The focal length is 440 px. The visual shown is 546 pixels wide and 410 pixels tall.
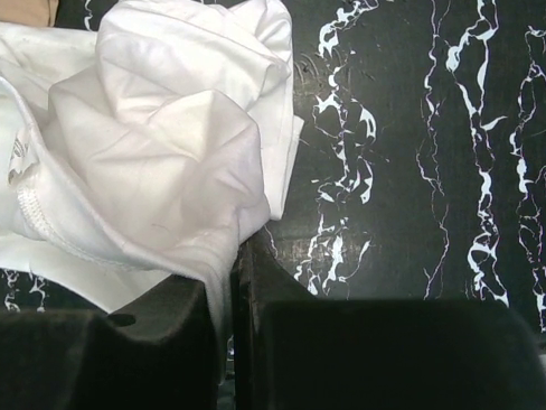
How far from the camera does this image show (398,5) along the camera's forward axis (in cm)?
35.5

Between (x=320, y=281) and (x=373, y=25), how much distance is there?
8.50 inches

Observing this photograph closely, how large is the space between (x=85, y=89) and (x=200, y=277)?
0.639 ft

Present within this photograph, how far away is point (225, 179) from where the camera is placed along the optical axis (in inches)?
6.29

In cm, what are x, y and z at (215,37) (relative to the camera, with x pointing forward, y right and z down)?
(30.0, -4.0, -11.6)

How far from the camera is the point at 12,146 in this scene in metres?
0.207

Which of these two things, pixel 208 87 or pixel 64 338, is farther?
pixel 208 87

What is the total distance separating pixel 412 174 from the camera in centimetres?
37.3

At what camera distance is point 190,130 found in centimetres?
21.5

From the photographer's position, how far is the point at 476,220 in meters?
0.384

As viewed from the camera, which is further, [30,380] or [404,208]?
[404,208]

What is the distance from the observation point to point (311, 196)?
1.204 feet

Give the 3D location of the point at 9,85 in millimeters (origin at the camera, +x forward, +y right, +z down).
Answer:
(203, -126, -57)

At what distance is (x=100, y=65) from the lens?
0.874 ft

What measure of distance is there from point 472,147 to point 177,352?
14.55 inches

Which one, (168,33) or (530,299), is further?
(530,299)

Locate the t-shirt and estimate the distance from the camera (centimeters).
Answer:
(144, 139), 21.1 centimeters

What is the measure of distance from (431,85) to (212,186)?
0.275m
